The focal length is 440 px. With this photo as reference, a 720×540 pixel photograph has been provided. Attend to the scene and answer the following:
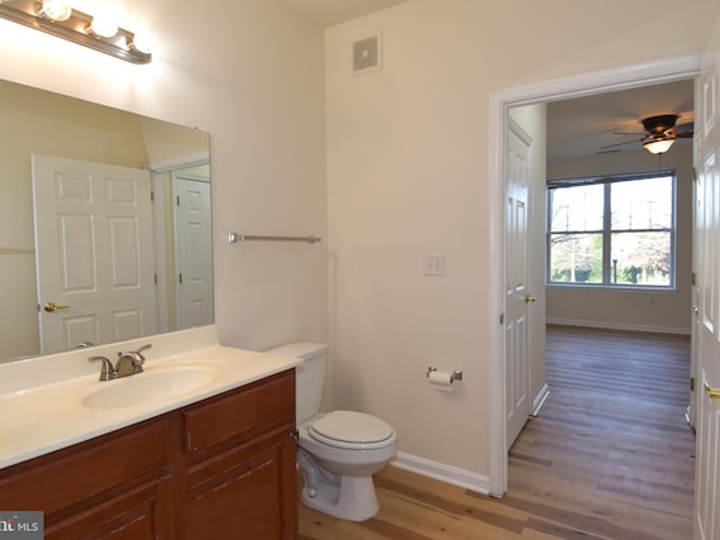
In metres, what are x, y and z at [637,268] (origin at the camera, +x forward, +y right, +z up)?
(6.50, 4.08, 0.02)

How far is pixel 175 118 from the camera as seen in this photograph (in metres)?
1.88

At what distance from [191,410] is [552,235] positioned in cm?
684

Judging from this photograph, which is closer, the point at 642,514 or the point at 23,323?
the point at 23,323

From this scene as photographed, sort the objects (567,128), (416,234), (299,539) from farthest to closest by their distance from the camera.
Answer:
(567,128) > (416,234) > (299,539)

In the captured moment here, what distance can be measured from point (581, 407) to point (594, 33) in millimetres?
2748

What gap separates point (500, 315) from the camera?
7.46ft

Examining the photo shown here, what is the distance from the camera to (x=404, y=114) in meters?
2.49

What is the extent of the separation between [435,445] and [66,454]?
6.32 ft

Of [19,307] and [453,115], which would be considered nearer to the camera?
[19,307]

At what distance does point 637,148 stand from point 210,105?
20.3 feet

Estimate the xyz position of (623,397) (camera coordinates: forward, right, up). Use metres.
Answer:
(3.74, 2.23, -1.08)

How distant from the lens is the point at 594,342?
5.85 m

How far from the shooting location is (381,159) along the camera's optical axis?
102 inches

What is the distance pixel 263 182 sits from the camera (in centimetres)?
232

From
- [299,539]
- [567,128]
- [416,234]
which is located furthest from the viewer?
[567,128]

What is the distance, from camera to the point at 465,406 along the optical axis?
239 cm

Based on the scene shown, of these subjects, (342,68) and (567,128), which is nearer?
(342,68)

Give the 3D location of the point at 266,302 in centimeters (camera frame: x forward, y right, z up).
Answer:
(235, -50, -17)

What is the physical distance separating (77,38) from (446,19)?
172cm

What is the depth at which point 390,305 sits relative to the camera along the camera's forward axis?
2621 millimetres

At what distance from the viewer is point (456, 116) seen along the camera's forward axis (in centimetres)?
233

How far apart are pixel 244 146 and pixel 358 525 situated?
1.92 metres
